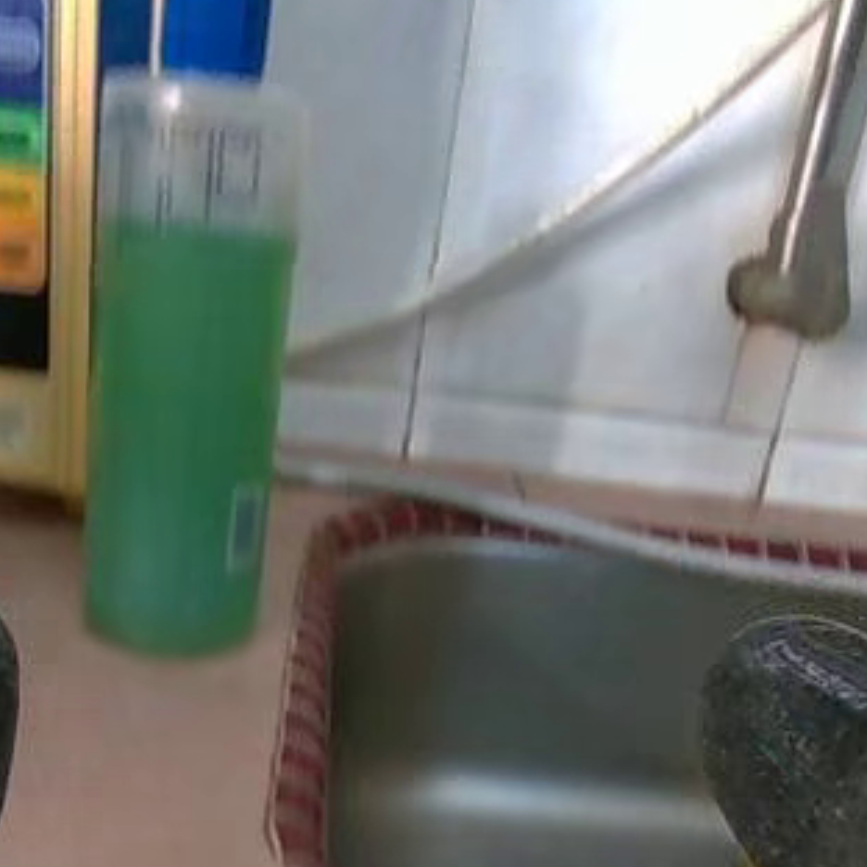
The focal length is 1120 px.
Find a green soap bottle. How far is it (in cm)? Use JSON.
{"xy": [190, 368], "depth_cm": 32.2}
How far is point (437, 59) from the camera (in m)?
0.527
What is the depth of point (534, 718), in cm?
55.1
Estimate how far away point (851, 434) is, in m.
0.581
